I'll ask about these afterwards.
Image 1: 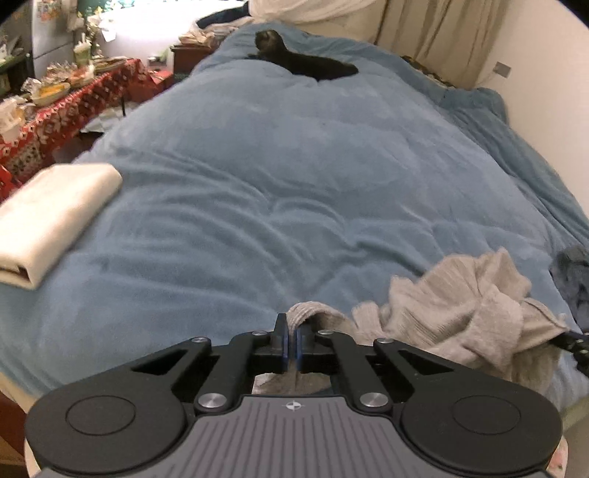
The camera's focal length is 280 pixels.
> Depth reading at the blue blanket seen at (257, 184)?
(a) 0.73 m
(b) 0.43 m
b
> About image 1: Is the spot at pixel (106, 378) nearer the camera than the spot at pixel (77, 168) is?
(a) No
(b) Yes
b
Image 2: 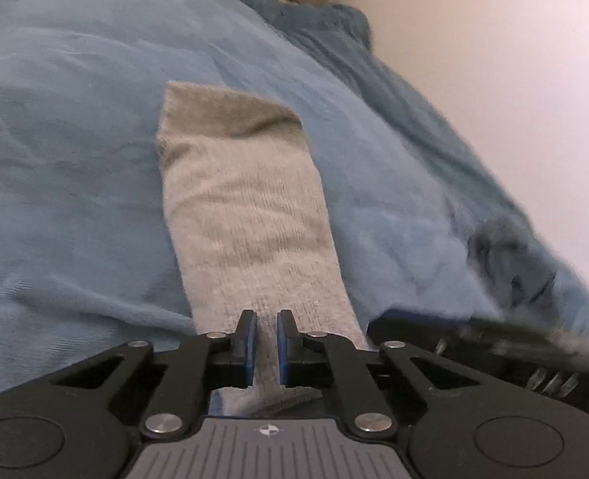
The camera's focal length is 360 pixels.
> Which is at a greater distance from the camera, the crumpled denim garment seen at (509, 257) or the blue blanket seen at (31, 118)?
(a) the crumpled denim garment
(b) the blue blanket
a
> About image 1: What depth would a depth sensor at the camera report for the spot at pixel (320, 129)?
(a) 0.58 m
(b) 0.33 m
a
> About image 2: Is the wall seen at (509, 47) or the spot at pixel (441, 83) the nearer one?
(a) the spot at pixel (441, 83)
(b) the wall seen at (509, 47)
b
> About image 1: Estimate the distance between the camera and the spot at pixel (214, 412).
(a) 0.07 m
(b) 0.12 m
a
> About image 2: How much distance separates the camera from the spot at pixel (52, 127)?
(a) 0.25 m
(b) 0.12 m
a
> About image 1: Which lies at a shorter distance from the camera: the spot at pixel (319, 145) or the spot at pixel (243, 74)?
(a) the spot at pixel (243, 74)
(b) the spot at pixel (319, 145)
b
